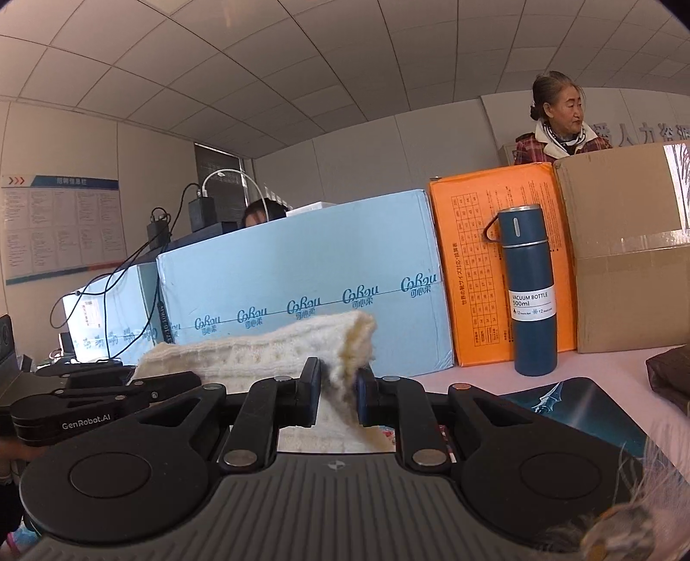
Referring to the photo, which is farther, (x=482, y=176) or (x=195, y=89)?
(x=195, y=89)

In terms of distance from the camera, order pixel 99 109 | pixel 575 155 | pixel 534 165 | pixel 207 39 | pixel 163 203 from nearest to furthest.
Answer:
pixel 575 155 → pixel 534 165 → pixel 207 39 → pixel 99 109 → pixel 163 203

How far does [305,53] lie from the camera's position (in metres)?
2.17

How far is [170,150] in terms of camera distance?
301.4 cm

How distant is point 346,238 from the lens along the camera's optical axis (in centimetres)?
46.8

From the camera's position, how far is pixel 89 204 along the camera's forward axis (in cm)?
201.7

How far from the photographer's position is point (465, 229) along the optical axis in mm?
436

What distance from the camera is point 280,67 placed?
90.87 inches

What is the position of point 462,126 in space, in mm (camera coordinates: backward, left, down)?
(-3566, -1658, -2086)

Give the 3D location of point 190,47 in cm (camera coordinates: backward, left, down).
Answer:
(-167.5, 104.9, -173.7)

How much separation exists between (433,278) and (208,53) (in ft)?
8.17

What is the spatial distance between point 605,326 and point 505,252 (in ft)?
0.63

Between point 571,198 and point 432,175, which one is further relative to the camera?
point 432,175

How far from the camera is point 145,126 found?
2.58 metres

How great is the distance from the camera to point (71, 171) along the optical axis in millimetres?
1827

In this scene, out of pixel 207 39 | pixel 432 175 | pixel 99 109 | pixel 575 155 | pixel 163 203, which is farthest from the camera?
pixel 432 175

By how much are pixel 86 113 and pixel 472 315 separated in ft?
10.50

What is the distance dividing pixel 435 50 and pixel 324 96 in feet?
4.32

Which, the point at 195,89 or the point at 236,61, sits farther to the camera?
the point at 195,89

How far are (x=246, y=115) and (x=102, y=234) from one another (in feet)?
6.54

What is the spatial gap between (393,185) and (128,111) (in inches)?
127.01

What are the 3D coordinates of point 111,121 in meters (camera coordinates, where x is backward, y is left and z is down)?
(-2.185, 2.111, -1.557)

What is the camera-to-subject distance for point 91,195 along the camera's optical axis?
6.694 feet
